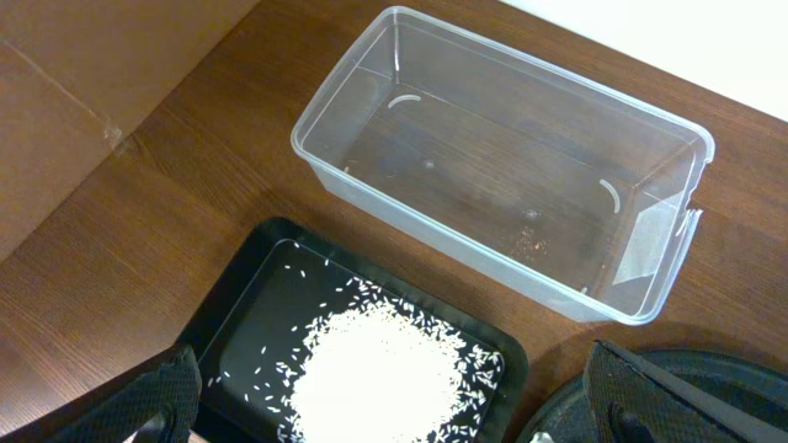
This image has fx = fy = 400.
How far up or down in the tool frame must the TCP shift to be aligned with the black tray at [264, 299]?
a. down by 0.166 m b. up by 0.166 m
a
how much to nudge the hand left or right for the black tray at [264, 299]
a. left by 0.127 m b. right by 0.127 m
a
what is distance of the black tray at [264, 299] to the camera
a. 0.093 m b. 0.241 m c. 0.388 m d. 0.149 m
c
